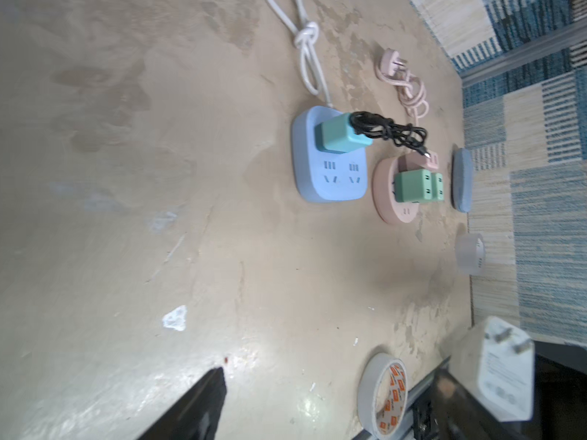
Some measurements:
Operator: If the tape roll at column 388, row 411 had been mistakenly moved to exactly where the white adapter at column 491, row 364 is, which way would it need to go back in the image, right or left?
Robot: left
Operator: Which side of the white adapter, left or right, should a spoon go if it must sit between the white adapter and the tape roll in the picture?
Robot: left
Operator: Would the white adapter need a longer hook than the tape roll to pull it in to the camera?
Robot: no
Operator: If you counted objects on each side of the photo's vertical midline, which side's count, left or right, would include the round pink power strip?
Robot: right
Operator: Would the white adapter lead if the white adapter and the round pink power strip got reeled in toward the camera together?
Robot: yes
Operator: Where would the round pink power strip land, bottom or top, once the image is given a quarter-turn counterclockwise?
Robot: top
